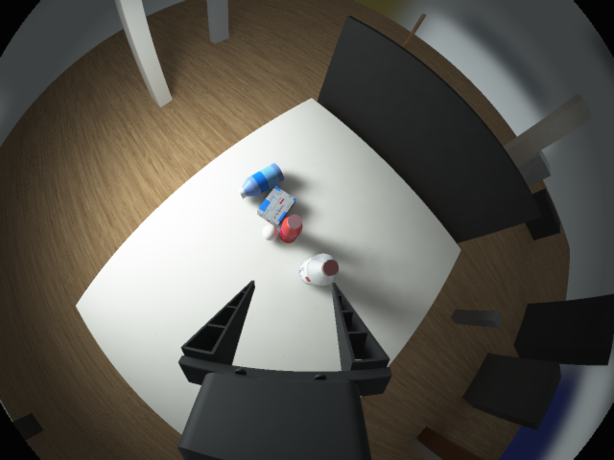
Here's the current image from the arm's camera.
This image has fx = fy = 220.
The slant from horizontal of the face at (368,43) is 90 degrees.
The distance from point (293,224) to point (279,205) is 12.1 centimetres.
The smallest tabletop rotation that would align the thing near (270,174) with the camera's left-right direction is 37 degrees.
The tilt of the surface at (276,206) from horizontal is 0 degrees.
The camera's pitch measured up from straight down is 18 degrees.
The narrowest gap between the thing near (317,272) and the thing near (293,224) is 6.0 centimetres.
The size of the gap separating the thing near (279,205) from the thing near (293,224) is 1.0 centimetres.
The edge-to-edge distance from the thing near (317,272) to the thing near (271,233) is 9.2 centimetres.
